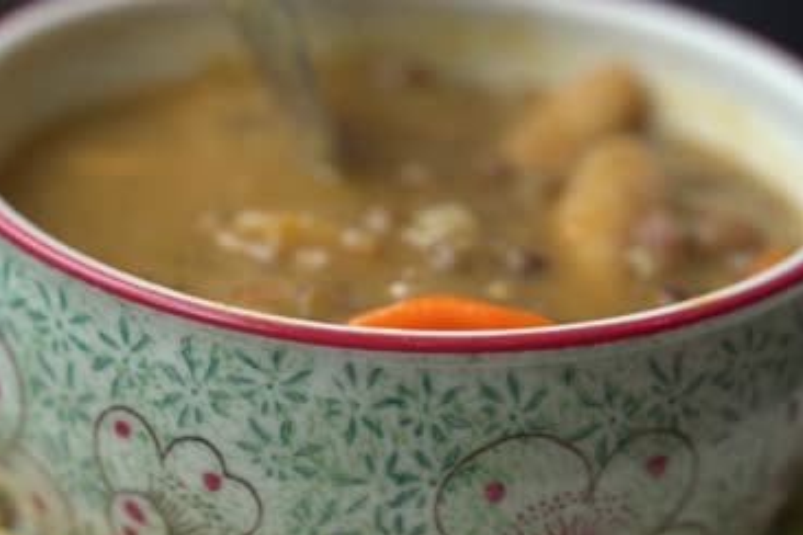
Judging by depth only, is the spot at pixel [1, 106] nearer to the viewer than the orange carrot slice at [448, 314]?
no
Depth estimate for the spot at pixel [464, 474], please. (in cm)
28.0
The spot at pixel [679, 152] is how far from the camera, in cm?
38.7
